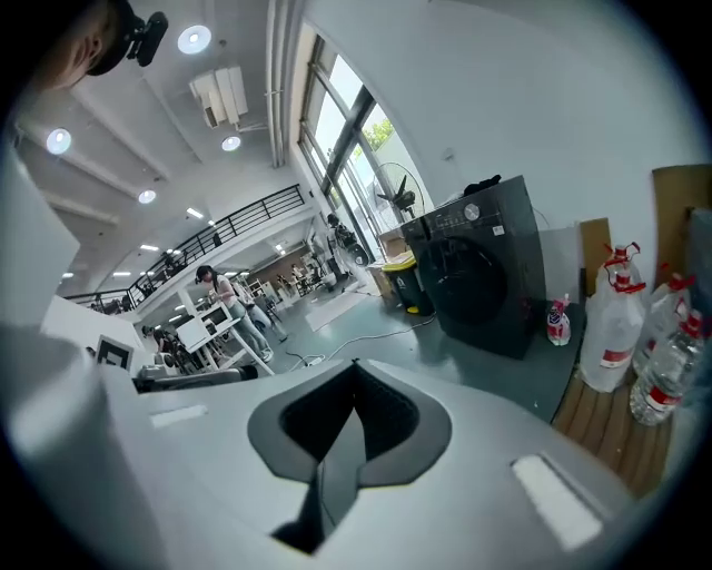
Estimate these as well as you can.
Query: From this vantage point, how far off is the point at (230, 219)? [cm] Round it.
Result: About 460 cm
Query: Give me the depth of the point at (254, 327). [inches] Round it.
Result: About 86 in
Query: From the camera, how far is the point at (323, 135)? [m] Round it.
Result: About 3.09 m
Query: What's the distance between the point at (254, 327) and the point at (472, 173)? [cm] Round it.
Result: About 309 cm
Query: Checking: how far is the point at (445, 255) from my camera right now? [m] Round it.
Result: About 0.79 m
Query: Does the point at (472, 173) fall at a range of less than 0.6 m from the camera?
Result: No
